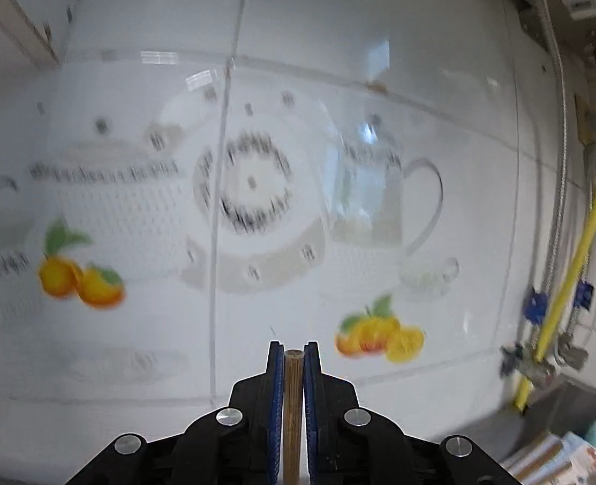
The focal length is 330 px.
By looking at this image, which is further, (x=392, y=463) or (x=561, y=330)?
(x=561, y=330)

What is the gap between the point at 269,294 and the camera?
23.4 cm

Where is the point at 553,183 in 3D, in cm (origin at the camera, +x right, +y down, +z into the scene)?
(36.5, -9.2, 36.3)

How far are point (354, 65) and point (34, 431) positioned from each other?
1.315ft

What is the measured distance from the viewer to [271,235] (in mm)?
229

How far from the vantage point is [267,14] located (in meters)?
0.205

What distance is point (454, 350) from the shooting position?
1.045 feet

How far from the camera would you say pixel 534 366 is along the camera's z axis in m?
0.320

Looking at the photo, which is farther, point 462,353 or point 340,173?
point 462,353

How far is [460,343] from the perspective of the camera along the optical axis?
32.0 centimetres

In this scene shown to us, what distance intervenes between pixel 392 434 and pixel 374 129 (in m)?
0.229

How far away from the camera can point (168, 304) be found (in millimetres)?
209

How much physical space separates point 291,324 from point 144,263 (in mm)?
116

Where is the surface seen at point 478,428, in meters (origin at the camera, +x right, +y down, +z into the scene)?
(0.249, 0.247, 0.348)

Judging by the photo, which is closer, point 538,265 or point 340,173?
point 340,173

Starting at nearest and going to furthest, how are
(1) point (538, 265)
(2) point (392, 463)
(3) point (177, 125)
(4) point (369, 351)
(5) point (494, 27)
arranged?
(2) point (392, 463) → (3) point (177, 125) → (4) point (369, 351) → (5) point (494, 27) → (1) point (538, 265)

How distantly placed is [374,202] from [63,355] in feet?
0.863

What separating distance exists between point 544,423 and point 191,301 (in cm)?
68.5

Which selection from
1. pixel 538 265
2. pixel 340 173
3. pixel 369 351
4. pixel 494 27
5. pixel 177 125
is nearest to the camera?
pixel 177 125

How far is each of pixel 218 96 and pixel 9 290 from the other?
0.654 feet

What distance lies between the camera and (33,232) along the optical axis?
0.550 feet

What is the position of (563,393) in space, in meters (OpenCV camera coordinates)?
(0.524, 0.281, 0.439)

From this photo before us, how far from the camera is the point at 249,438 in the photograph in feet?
0.235
